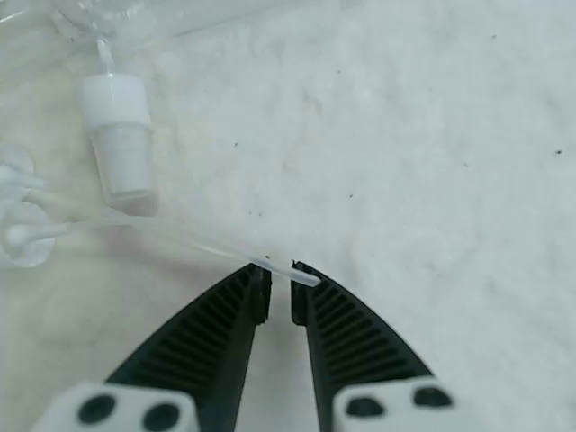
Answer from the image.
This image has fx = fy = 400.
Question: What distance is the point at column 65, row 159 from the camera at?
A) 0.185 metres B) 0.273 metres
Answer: A)

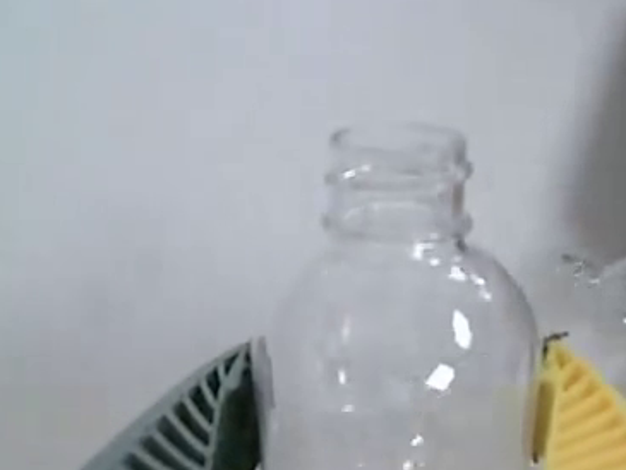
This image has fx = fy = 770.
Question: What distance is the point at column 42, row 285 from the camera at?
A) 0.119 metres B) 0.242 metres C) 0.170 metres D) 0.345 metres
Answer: B)

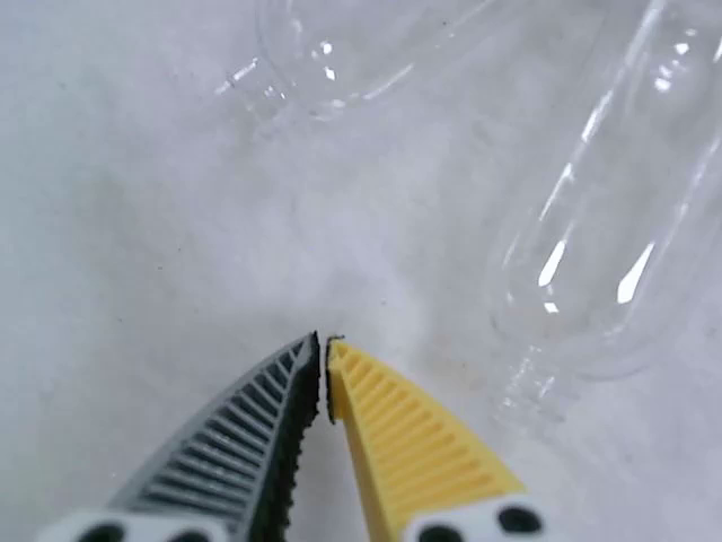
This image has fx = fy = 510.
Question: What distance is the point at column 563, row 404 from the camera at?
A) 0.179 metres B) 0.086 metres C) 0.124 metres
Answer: C)

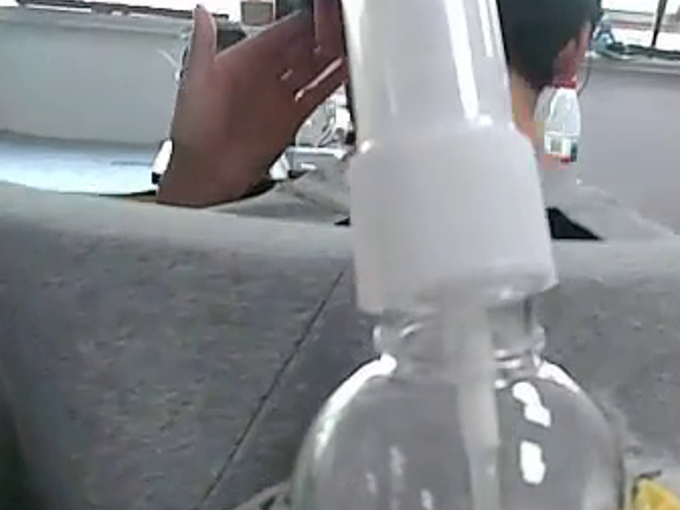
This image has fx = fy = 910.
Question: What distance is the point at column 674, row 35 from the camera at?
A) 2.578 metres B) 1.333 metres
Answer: A)

